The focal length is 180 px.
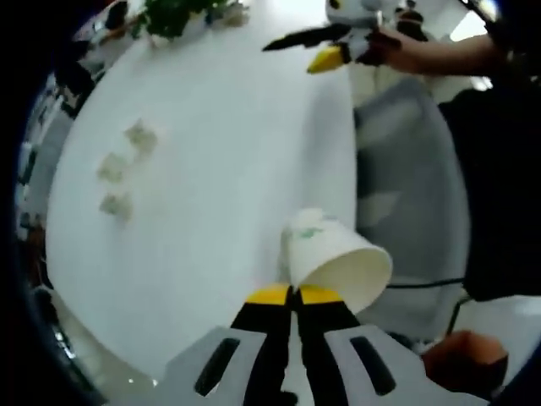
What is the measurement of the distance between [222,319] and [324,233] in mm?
240

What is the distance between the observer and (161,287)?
23.5 cm

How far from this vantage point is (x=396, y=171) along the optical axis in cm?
28.1

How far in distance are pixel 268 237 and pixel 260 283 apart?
0.242 ft

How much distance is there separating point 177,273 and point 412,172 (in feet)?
1.432

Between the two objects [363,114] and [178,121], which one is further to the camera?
[363,114]

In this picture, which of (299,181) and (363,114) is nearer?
(299,181)

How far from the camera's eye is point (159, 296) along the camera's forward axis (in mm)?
230

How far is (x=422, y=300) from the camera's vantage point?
0.178 m

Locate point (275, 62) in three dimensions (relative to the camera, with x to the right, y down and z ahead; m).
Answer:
(-0.036, -0.374, 0.350)

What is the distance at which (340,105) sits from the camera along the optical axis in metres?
0.335

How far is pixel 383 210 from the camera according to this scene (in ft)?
0.973

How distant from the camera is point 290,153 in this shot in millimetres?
300

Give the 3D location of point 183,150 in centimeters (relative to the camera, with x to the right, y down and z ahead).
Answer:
(-19.9, -10.7, 28.3)

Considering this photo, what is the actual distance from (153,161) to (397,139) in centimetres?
47.5

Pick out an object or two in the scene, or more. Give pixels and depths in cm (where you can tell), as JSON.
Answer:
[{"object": "white tabletop", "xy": [219, 143], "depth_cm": 29.2}, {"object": "grey chair", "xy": [406, 186], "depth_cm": 26.4}, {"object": "white paper cup", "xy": [336, 255]}]

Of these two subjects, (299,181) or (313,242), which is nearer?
(313,242)

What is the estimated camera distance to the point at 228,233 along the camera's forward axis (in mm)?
266
